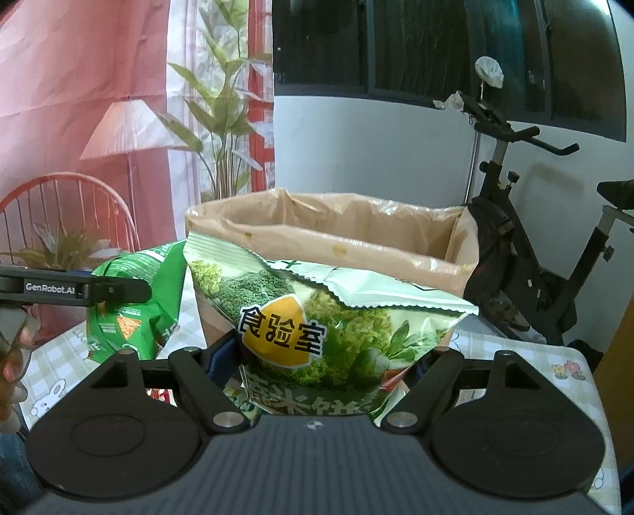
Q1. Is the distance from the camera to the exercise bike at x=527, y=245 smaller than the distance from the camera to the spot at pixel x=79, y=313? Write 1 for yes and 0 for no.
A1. 0

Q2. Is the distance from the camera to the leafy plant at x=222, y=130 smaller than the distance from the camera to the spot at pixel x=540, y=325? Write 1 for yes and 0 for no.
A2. 1

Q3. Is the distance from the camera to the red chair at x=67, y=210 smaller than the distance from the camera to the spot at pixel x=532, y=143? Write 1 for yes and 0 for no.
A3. 1

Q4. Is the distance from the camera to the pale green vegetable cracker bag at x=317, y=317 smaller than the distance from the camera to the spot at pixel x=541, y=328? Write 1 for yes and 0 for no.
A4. 1

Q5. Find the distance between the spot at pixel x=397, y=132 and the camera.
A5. Roughly 1272 millimetres.

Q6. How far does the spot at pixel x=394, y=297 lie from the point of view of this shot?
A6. Roughly 98 millimetres from the viewpoint.

